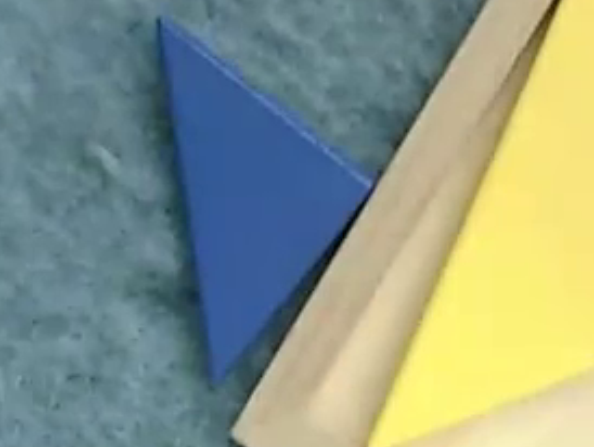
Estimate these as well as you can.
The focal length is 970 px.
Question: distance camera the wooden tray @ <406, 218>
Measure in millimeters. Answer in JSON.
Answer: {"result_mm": 171}

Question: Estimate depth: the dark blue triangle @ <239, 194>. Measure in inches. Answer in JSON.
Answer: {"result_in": 6.8}

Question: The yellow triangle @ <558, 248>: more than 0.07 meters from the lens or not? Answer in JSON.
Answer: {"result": true}

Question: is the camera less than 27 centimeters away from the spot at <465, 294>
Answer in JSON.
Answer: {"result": true}

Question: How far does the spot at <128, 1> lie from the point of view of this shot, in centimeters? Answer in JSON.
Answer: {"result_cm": 18.3}

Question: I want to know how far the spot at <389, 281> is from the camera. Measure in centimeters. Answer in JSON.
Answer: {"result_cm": 17.8}

